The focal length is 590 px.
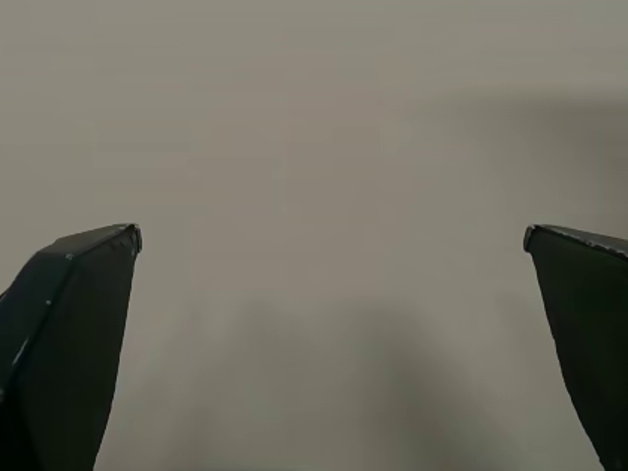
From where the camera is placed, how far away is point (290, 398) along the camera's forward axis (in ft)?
0.385

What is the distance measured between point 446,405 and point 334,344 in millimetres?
26

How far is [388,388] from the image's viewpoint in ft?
0.408

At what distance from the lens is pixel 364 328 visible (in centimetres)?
13.6

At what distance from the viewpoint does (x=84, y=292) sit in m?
0.075

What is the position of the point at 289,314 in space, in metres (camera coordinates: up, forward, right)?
(-0.018, 0.134, -0.006)

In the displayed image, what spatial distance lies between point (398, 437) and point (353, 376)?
0.016m

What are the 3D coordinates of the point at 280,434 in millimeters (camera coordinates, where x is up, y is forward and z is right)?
(-36, 111, -6)

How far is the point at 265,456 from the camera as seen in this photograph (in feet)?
0.351

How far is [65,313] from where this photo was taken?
0.069m

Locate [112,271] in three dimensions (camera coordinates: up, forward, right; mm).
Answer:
(-5, 87, -30)

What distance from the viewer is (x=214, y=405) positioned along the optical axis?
0.356 feet

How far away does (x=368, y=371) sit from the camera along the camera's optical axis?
0.416 ft

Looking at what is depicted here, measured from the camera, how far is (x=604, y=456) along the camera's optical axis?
0.272ft
